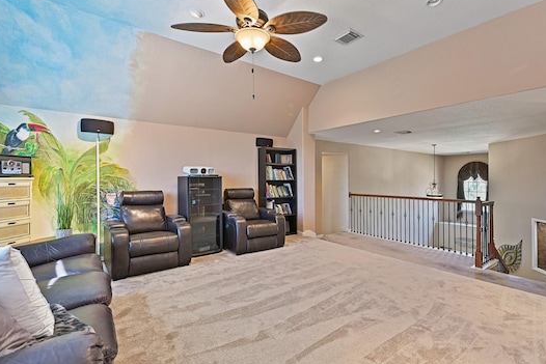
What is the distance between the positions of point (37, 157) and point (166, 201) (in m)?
1.86

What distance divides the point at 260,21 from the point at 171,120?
3.06 m

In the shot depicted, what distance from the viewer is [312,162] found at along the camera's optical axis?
233 inches

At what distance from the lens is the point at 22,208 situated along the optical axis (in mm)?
3517

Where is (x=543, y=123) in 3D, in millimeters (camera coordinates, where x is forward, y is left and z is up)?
(4279, -4587, 987)

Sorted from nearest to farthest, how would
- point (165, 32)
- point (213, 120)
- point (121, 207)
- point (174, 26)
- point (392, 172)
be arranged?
point (174, 26) → point (165, 32) → point (121, 207) → point (213, 120) → point (392, 172)

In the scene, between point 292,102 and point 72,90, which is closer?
point 72,90

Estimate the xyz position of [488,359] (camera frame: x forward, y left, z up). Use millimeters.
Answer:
(1808, -1480, -1213)

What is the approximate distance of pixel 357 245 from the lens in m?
5.18

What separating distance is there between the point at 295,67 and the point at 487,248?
4431mm

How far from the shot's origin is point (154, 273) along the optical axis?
3.60 m

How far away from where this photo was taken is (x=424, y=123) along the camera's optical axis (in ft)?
15.0

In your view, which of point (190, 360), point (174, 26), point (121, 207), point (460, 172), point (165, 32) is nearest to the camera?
point (190, 360)

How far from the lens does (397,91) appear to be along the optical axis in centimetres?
399

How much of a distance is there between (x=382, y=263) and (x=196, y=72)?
400cm

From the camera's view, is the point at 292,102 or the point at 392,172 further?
the point at 392,172

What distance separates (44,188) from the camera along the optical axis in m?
3.96

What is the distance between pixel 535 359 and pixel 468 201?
3213mm

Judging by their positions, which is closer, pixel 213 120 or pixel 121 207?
pixel 121 207

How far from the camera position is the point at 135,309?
103 inches

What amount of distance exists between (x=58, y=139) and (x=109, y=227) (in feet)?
5.28

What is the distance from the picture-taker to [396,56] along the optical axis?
3.92 m

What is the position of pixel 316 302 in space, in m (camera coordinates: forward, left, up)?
(2.67, -0.43, -1.18)
